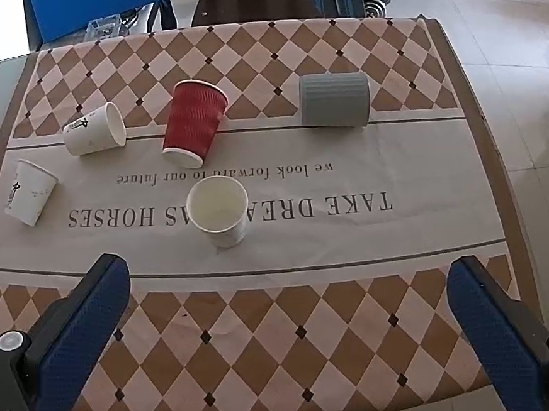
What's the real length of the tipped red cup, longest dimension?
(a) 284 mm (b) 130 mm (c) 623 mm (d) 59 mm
b
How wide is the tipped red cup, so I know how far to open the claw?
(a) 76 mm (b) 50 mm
a
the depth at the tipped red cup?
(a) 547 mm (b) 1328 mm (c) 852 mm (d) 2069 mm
a
